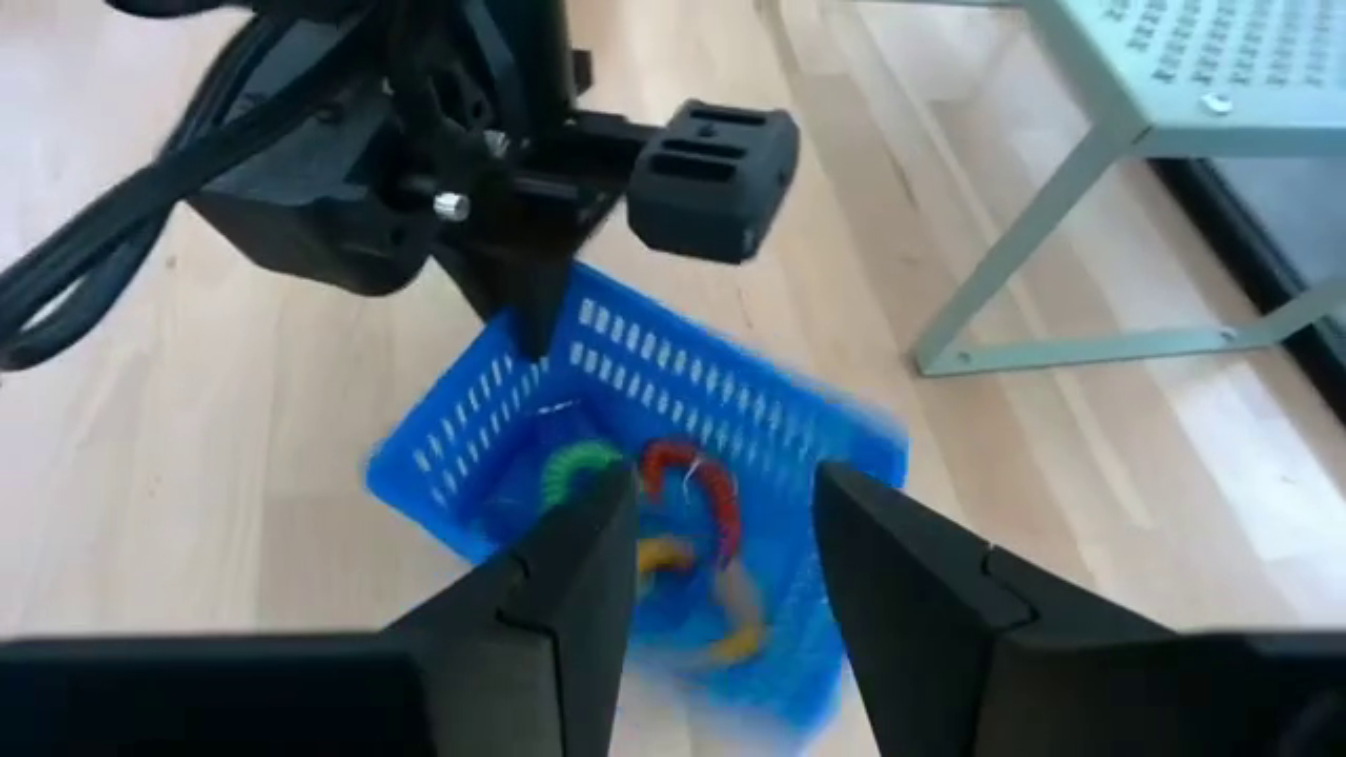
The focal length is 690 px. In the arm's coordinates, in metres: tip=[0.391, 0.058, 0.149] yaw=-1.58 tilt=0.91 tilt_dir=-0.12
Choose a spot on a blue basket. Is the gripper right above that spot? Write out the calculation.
Blue basket: pixel (642, 379)
Where the gripper would land: (637, 657)
Error right in the image: about -0.004 m
Error up in the image: about 0.094 m
Image right, in the arm's axes = (cos(yaw), sin(yaw)) = (cos(-1.58), sin(-1.58)) = (-0.009, -1.000)
Image up, in the arm's axes = (-sin(yaw), cos(yaw)) = (1.000, -0.009)
Move = error right * image right + error up * image up = -0.004 * (-0.009, -1.000) + 0.094 * (1.000, -0.009) = (0.094, 0.003) m
Target = tip + move = (0.391, 0.058) + (0.094, 0.003) = (0.485, 0.061) m
Distance to move = sqrt(0.094^2 + 0.003^2) = 0.094 m
Lined up (within 0.02 m)? 0.094 >= 0.02, so no
